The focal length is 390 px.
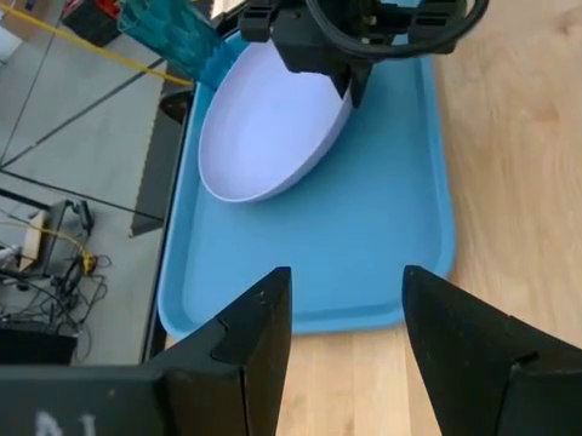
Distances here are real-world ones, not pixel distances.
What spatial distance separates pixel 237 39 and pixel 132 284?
1.808m

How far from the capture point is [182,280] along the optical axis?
497mm

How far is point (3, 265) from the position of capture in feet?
9.289

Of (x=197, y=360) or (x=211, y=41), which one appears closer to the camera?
(x=197, y=360)

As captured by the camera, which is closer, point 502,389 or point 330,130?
point 502,389

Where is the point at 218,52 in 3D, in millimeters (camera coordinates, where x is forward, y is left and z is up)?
(556, 100, 231)

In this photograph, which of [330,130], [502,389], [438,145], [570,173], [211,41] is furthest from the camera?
[211,41]

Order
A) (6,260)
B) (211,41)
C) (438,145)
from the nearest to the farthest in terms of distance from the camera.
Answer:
1. (438,145)
2. (211,41)
3. (6,260)

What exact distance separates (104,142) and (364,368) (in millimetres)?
3098

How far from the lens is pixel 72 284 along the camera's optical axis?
97.69 inches

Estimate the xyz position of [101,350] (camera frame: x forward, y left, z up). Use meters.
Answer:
(2.070, 0.978, -0.687)

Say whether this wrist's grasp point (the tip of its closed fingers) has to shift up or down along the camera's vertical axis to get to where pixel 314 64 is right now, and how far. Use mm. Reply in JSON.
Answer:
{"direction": "up", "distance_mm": 134}

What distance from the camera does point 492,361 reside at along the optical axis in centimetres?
5.9

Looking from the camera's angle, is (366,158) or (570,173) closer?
(570,173)

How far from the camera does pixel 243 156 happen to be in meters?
0.507

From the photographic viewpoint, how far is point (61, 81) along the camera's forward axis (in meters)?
4.026

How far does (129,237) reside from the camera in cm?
229.9

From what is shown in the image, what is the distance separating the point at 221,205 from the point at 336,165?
17.0 centimetres

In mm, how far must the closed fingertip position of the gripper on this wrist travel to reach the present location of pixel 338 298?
257

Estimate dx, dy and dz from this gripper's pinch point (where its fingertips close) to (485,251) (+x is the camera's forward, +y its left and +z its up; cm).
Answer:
(18.5, -13.4, -0.5)

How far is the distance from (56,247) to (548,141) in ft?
9.790

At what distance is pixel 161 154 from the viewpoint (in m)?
2.417

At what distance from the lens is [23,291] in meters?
2.639

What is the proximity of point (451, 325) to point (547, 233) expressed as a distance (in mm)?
251

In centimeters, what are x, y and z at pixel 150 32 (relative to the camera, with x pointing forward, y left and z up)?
(49.3, 17.2, 22.9)

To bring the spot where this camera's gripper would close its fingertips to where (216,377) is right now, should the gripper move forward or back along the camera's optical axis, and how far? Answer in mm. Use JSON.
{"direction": "back", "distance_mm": 56}

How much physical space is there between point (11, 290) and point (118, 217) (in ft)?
3.341
